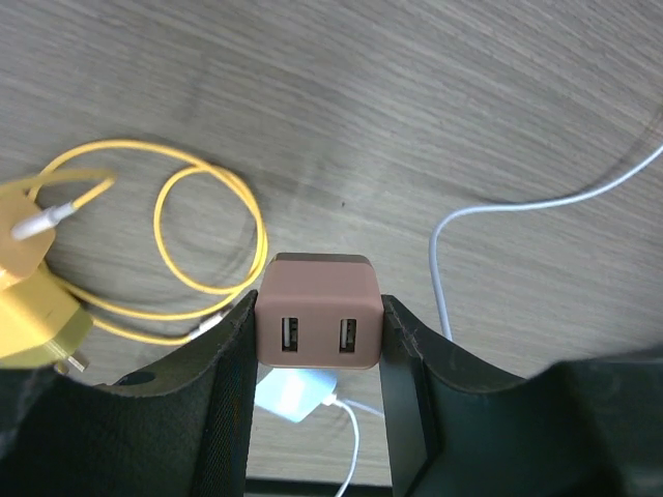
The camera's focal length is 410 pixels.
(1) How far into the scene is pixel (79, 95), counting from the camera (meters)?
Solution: I'd estimate 0.164m.
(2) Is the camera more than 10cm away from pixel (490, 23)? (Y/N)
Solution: Y
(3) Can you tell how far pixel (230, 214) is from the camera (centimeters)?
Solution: It's about 20.2cm away.
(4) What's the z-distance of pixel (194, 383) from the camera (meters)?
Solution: Somewhere near 0.068m.
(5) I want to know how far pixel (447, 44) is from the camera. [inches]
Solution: It's roughly 7.2in from the lens.
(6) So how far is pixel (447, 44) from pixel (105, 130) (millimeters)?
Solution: That's roughly 155mm.
